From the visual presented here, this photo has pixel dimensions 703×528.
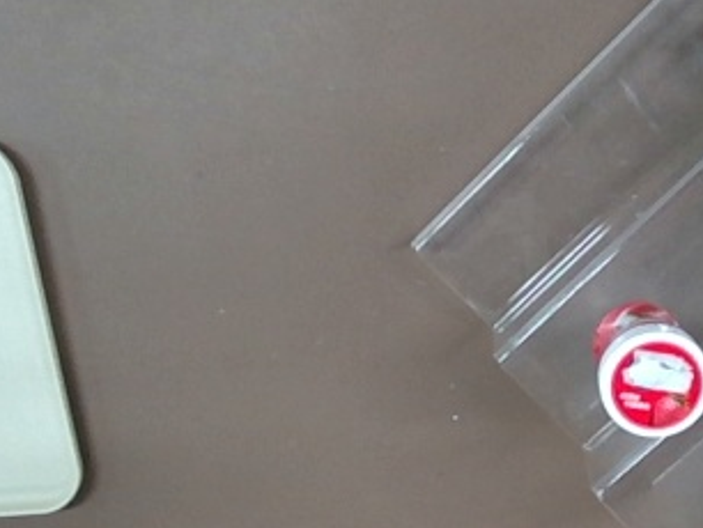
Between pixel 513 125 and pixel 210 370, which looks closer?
pixel 513 125

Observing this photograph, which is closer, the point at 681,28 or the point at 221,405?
the point at 681,28

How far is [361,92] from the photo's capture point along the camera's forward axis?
0.589m

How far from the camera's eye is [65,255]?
0.648 metres

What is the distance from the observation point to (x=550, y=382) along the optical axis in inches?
22.91

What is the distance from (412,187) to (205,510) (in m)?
0.274

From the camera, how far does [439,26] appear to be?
0.573 meters

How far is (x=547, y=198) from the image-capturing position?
1.897 ft

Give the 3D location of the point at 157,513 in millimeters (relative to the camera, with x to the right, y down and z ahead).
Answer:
(-136, 178, 668)

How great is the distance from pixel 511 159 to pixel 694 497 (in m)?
0.253

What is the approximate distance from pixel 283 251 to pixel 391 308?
0.261ft

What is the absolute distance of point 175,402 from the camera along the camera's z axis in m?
0.651

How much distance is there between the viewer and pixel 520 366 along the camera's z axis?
58.0cm

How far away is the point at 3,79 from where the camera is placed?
633 millimetres

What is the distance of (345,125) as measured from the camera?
59.5cm

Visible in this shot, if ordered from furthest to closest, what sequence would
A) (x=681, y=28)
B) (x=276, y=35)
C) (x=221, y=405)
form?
(x=221, y=405) → (x=276, y=35) → (x=681, y=28)

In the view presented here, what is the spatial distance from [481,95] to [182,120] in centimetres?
18.9

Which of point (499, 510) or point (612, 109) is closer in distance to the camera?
point (612, 109)

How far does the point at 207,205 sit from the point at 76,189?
0.276ft

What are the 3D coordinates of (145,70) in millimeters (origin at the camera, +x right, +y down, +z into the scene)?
(-124, -118, 615)

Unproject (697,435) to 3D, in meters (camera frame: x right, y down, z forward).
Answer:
(0.224, 0.111, 0.562)

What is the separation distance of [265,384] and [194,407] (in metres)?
0.053

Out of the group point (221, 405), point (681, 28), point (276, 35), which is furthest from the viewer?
point (221, 405)
